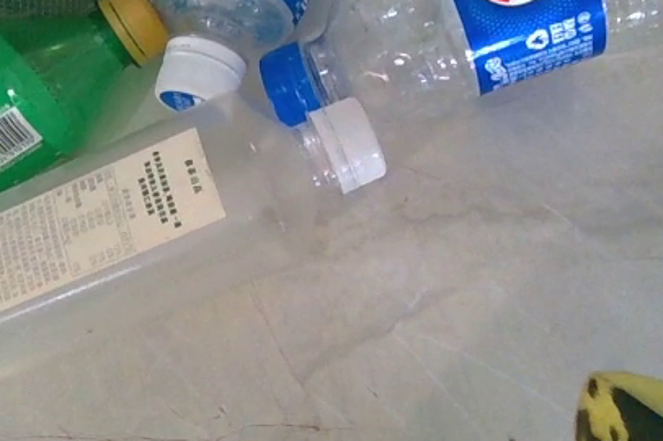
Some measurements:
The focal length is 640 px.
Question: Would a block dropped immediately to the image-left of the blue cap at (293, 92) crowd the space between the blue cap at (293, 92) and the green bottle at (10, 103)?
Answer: yes

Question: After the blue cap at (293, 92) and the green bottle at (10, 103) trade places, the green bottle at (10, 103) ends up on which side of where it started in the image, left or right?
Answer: right

